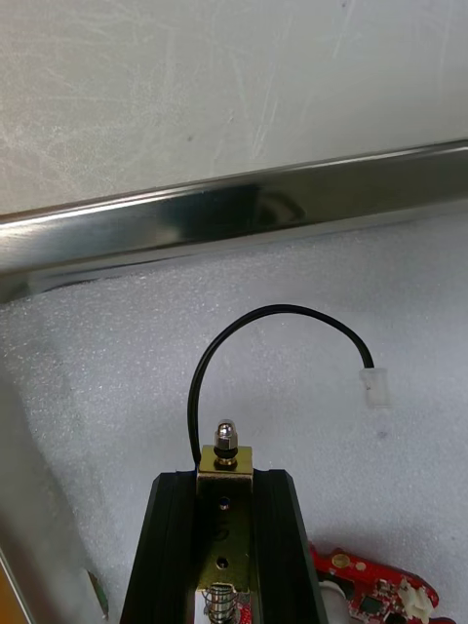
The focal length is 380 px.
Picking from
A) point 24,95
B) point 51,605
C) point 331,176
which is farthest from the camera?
point 51,605

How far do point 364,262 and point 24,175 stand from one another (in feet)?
0.316

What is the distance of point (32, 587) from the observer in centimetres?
11.0

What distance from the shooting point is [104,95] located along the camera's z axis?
0.316 ft

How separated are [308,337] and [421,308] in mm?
35

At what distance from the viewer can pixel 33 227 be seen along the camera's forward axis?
76 mm

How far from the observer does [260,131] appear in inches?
3.94

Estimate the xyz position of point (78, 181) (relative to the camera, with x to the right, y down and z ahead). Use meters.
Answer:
(-0.039, -0.032, 0.102)

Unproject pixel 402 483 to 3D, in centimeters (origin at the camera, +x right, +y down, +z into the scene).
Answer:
(6.2, 6.3, 13.2)

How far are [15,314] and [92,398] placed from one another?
0.111ft

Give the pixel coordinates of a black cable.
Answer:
[280,309]

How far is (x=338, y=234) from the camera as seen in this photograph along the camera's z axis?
0.107 m

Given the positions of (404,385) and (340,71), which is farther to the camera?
(404,385)

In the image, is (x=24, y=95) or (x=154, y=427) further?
(x=154, y=427)

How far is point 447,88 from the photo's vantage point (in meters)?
0.099

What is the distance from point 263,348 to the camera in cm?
11.6

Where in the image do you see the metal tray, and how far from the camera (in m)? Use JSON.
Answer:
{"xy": [243, 209], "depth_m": 0.076}

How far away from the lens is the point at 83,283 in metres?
0.108

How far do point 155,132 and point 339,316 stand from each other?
73 millimetres
